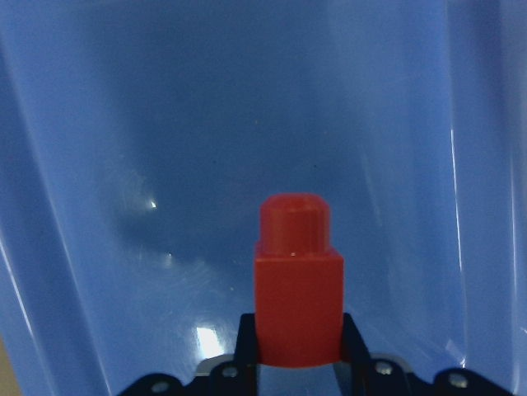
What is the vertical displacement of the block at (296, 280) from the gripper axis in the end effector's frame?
Looks like 3.0cm up.
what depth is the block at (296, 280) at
About 14.0cm from the camera.
